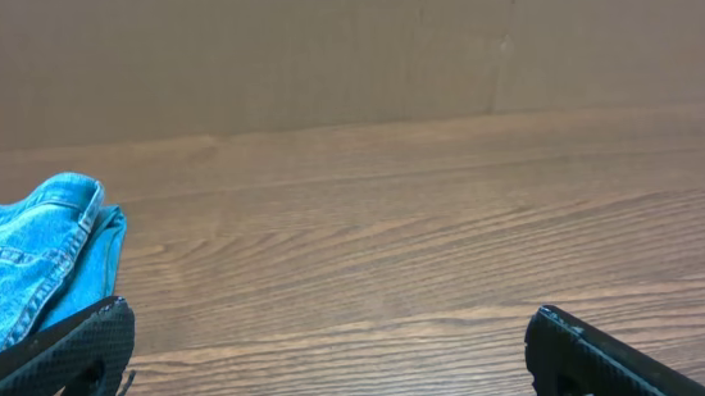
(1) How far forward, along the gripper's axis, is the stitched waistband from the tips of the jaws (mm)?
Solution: approx. 238mm
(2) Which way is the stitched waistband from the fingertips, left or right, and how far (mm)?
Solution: 223mm left
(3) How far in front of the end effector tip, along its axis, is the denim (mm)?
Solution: approx. 173mm
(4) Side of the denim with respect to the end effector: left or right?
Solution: left
